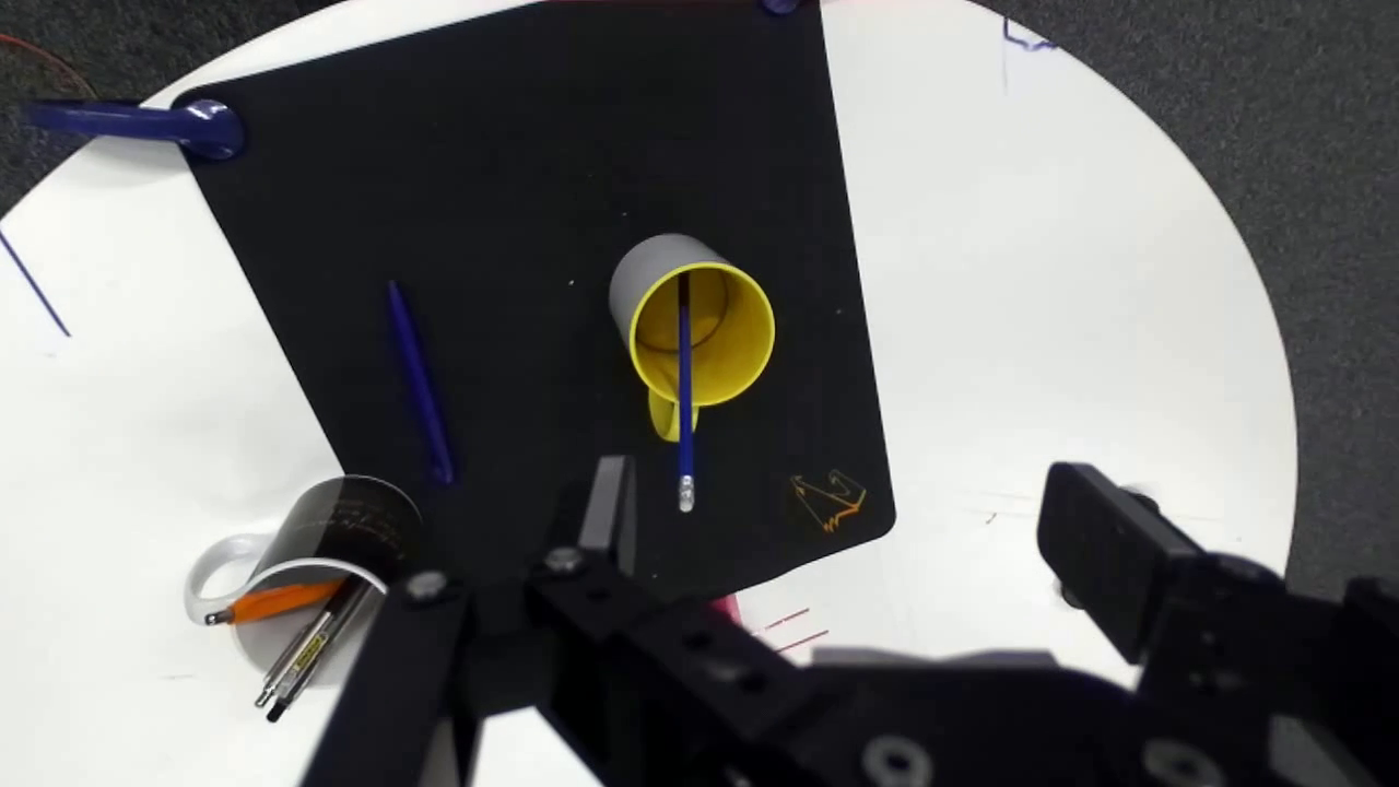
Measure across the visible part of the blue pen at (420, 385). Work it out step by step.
Real span ≈ 13.7 cm
Edges: (393, 281), (446, 483)
Span in the image = sqrt((446 - 393)^2 + (483 - 281)^2) = 209 px
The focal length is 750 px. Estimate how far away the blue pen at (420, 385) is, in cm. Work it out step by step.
Distance = focal length * real span / span in the image = 750 * 13.7 / 209 = 49.2 cm
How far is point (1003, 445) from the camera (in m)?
0.597
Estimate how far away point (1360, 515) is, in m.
1.871
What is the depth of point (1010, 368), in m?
0.573
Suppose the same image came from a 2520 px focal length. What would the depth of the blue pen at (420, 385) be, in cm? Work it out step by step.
Distance = focal length * real span / span in the image = 2520 * 13.7 / 209 = 165.2 cm
